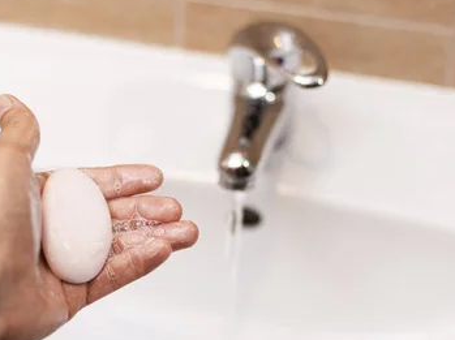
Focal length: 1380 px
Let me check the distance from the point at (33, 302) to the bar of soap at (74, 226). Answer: 2.5 inches
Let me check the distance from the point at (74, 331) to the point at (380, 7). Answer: 13.4 inches
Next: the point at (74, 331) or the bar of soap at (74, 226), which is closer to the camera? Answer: the bar of soap at (74, 226)
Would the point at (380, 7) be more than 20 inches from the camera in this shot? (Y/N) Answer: Y
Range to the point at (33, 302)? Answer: 33.7 inches
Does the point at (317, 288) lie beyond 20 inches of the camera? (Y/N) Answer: Y
